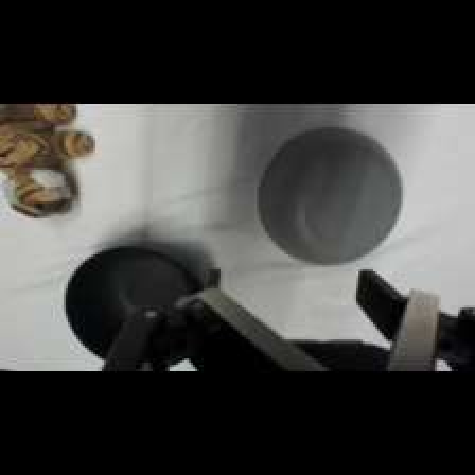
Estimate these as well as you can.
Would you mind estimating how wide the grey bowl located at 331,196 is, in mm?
Roughly 154 millimeters.

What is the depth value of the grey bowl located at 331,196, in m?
I'd say 0.268 meters.

